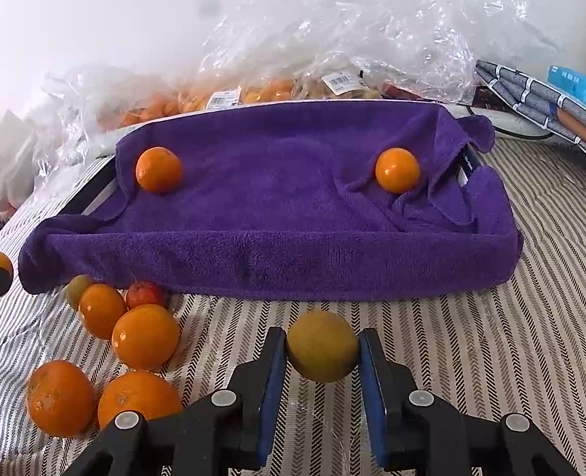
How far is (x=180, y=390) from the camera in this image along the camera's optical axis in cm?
13.7

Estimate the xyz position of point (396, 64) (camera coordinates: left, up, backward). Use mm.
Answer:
(-113, 201, -316)

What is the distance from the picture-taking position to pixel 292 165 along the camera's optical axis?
268mm

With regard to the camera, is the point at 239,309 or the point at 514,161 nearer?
the point at 239,309

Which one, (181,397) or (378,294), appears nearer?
(181,397)

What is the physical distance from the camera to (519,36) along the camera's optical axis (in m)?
0.200

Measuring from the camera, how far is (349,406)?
0.397 ft

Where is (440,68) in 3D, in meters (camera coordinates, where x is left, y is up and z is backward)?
(-0.154, 0.187, -0.289)

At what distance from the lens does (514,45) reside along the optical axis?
21.6 cm

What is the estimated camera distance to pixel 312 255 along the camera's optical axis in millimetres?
152

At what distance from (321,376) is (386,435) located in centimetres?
4.1

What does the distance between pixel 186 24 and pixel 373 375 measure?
21.12 inches

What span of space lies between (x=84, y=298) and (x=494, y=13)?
15.36 inches

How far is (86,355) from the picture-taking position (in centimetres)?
15.8

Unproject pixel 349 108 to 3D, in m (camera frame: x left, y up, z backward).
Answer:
(-0.054, 0.128, -0.297)

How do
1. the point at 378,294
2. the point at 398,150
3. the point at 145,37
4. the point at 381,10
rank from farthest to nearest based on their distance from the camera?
the point at 145,37, the point at 381,10, the point at 398,150, the point at 378,294

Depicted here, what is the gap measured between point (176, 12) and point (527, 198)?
53.4cm

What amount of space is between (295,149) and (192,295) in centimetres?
16.6

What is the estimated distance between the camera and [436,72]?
290 mm

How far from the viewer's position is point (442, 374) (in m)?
0.123

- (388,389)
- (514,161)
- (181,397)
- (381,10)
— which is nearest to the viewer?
(388,389)

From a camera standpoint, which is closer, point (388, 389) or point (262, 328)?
point (388, 389)

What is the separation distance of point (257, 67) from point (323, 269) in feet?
1.191
